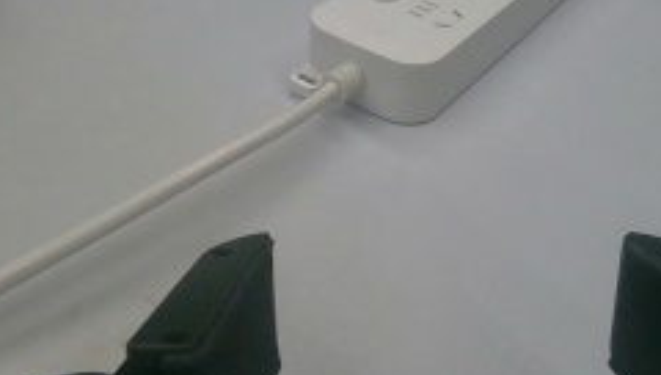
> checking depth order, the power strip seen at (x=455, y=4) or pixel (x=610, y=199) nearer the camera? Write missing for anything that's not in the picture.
Going with pixel (x=610, y=199).
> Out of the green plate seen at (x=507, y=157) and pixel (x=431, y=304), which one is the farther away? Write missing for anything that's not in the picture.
missing
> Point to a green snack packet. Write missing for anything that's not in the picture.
missing
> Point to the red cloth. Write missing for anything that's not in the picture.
missing
